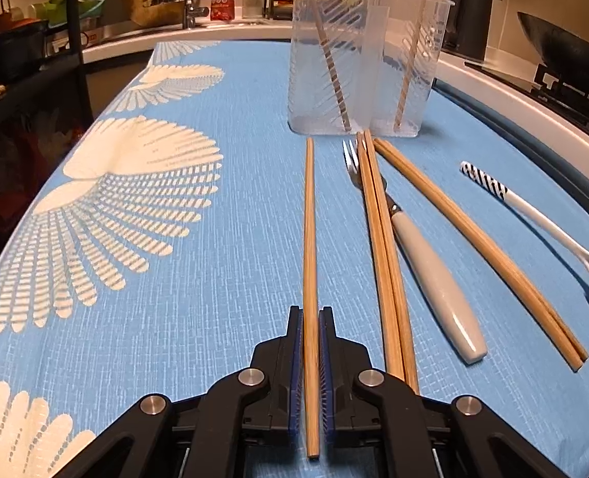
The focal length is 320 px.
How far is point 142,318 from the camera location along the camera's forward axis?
0.132 meters

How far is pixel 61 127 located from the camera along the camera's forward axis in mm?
719

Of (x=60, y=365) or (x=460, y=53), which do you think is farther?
(x=460, y=53)

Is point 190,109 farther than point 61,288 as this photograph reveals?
Yes

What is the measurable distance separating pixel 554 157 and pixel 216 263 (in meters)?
0.417

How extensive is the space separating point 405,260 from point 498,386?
8.5cm

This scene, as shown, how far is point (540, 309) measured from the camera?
134mm

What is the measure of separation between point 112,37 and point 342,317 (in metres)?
1.477

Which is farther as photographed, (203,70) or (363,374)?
(203,70)

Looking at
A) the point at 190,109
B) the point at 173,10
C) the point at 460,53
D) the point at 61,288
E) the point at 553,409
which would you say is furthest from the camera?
the point at 173,10

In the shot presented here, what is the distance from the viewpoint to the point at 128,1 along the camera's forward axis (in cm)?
90.1

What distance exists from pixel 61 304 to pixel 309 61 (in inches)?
10.13

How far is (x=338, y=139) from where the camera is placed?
0.931 ft

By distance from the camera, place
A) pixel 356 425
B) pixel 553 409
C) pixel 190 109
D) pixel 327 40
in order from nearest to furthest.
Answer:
1. pixel 356 425
2. pixel 553 409
3. pixel 327 40
4. pixel 190 109

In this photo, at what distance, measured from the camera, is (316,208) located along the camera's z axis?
20.1 centimetres

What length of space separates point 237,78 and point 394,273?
1.318ft

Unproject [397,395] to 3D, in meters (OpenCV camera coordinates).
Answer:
(0.025, 0.039, 0.069)

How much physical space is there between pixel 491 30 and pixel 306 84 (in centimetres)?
106.7

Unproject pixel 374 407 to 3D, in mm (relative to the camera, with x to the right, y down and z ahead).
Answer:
(20, 43, 70)

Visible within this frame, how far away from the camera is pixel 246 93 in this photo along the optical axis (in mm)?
373

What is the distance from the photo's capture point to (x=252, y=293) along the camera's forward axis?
0.486 ft

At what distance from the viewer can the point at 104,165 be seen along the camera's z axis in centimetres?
22.6

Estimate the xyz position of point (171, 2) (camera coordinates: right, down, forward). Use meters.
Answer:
(-0.492, -0.911, 0.906)
